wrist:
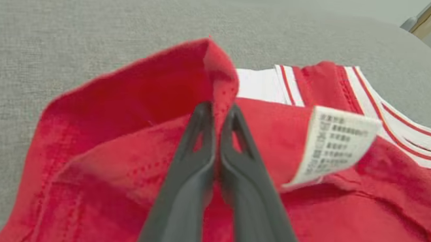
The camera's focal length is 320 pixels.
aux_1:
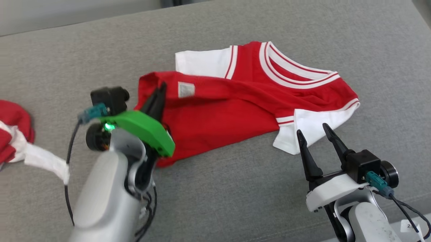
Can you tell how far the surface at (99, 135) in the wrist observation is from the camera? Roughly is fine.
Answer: about 15 cm
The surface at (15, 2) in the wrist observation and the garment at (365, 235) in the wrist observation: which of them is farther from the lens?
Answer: the surface at (15, 2) in the wrist observation
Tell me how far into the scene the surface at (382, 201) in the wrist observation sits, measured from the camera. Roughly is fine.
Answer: about 21 cm
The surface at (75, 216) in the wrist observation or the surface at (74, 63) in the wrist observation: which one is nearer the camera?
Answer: the surface at (75, 216) in the wrist observation
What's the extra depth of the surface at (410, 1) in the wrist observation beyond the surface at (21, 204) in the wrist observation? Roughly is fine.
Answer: about 79 cm
